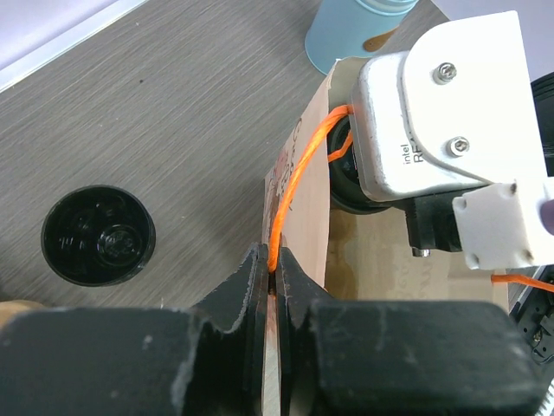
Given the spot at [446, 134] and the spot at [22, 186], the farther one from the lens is the spot at [22, 186].
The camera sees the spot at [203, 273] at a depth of 42.4 cm.
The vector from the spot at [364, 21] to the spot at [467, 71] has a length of 38.1 cm.
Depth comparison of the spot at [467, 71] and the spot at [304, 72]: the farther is the spot at [304, 72].
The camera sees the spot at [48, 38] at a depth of 45.0 cm.
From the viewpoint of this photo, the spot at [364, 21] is 41.2 cm away.
